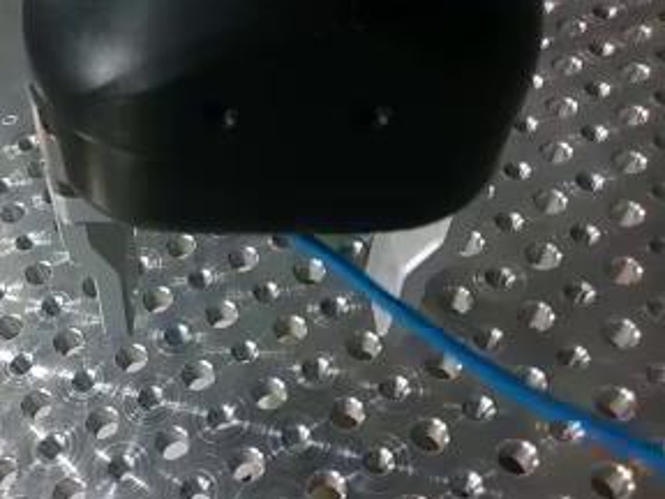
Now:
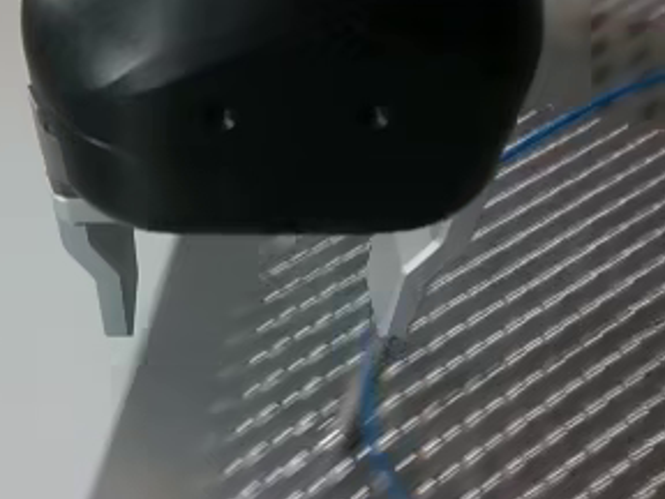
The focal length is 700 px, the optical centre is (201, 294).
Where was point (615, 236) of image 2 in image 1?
out of view
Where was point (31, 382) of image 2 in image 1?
out of view
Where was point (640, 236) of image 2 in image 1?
out of view
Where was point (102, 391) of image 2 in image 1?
out of view
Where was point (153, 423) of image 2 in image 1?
out of view
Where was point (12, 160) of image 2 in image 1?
out of view
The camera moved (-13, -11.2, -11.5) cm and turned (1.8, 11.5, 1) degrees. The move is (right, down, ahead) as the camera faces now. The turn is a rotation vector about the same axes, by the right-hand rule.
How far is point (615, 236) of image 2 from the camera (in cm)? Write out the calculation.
Match in image 1: out of view, so can't triangulate
Depth ≈ 42.1 cm
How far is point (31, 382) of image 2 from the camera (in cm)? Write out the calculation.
Match in image 1: out of view, so can't triangulate
Depth ≈ 36.3 cm
